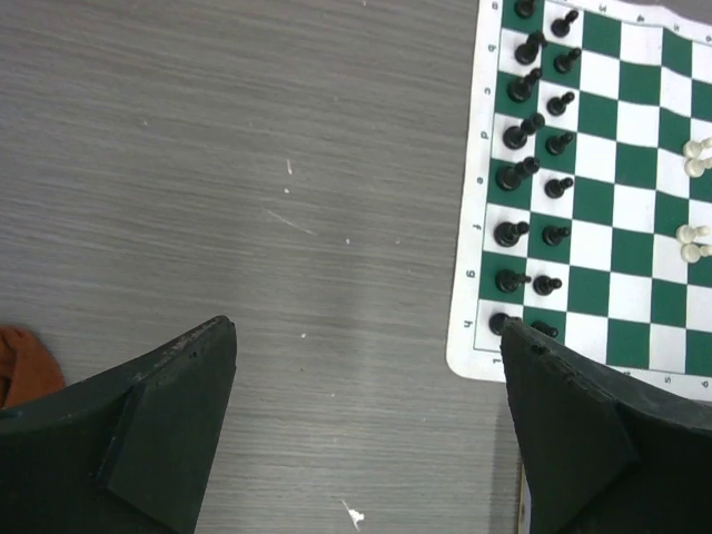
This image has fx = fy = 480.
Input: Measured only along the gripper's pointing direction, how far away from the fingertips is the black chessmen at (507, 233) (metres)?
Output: 0.166
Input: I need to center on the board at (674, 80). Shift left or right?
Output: right
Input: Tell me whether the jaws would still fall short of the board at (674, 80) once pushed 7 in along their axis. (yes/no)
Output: Yes
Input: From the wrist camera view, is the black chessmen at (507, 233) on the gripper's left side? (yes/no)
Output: No
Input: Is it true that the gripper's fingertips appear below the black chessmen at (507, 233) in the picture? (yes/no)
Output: Yes
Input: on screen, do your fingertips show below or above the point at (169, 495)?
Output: Above
